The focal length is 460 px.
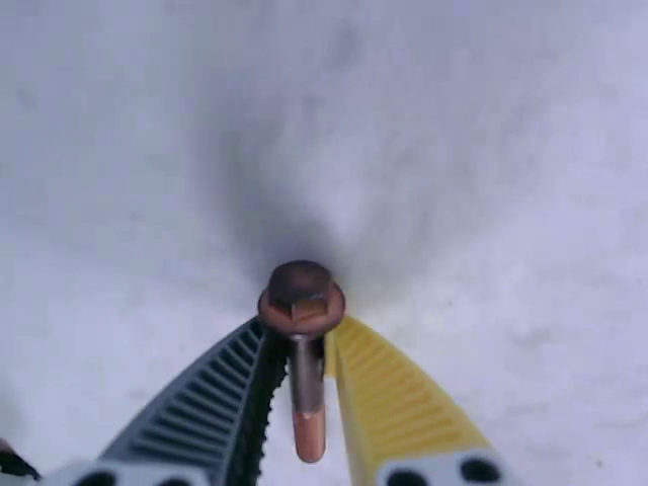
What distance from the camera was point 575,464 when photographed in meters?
0.143

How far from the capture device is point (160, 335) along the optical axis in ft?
0.452

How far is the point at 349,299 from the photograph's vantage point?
12.4 cm

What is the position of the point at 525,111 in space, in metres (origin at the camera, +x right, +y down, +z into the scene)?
(0.042, -0.028, 0.096)

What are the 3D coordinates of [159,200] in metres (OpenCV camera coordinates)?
(-0.042, -0.011, 0.116)

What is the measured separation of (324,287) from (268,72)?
0.164ft

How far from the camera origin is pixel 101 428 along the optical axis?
162 mm

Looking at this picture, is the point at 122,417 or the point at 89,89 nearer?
the point at 89,89

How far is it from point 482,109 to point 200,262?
0.261 ft

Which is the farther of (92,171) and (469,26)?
(92,171)

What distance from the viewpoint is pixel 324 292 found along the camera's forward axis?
0.109 meters

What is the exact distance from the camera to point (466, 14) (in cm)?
8.9

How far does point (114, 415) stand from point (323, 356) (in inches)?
3.45

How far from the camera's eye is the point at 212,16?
0.095m

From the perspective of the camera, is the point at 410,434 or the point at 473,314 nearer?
the point at 410,434

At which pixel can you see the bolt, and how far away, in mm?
(304, 365), 116 mm

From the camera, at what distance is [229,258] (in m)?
0.122

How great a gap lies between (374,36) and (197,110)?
42 millimetres
